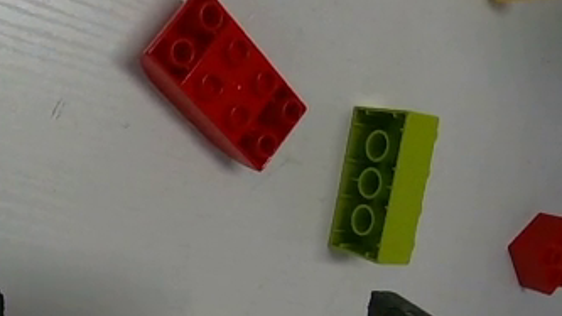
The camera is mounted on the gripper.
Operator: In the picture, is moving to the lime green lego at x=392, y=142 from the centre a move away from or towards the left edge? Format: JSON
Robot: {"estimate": "away from"}
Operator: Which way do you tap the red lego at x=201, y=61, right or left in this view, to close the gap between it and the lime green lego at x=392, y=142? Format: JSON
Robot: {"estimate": "right"}
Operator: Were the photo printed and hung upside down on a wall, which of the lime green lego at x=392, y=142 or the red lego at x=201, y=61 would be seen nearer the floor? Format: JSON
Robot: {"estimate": "the red lego"}
